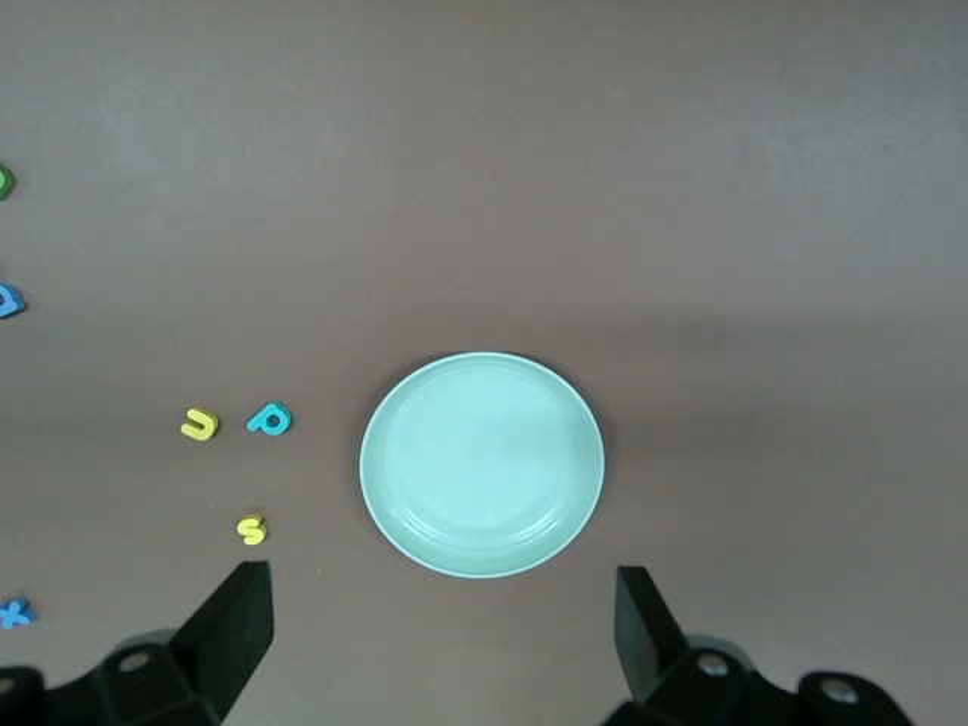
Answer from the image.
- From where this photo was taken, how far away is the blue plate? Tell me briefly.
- The depth of the blue plate is 49.4 centimeters.
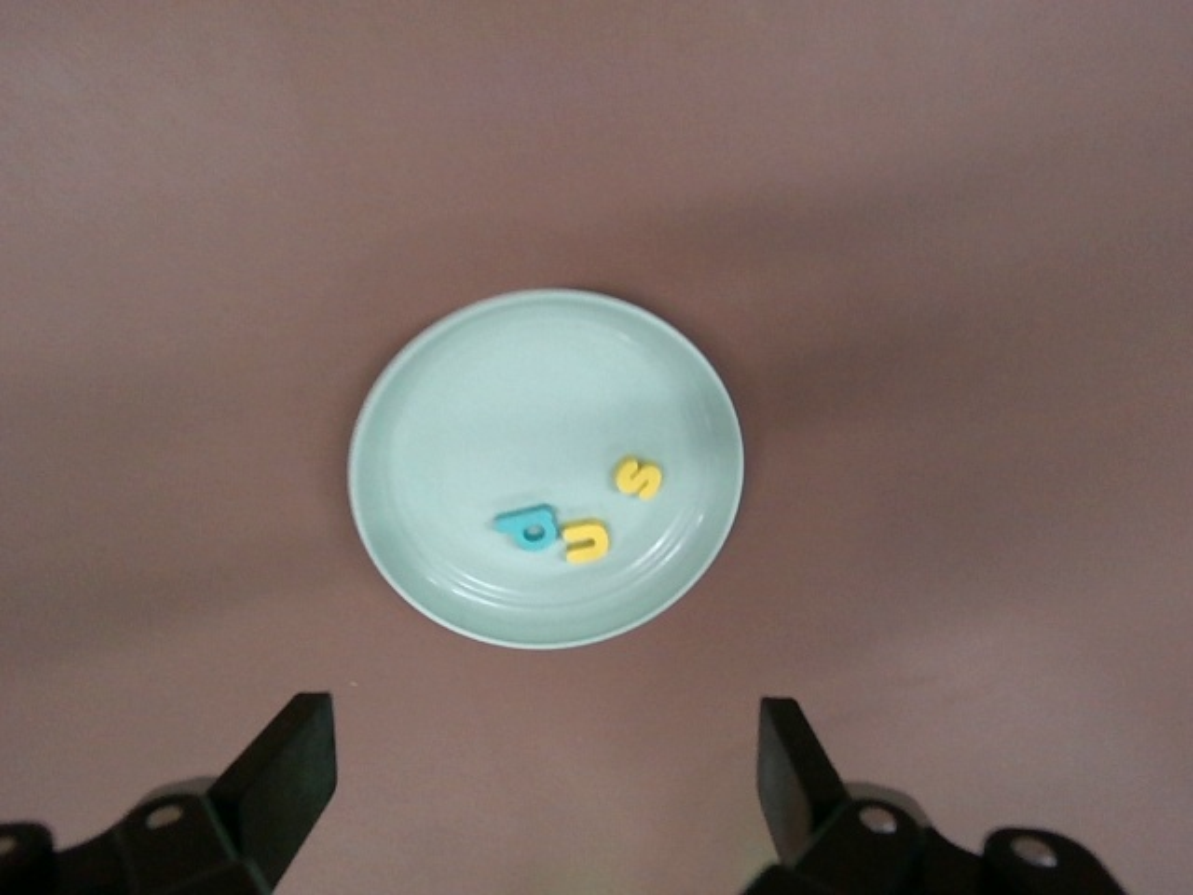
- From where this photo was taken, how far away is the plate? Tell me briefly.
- The depth of the plate is 37.2 centimeters.
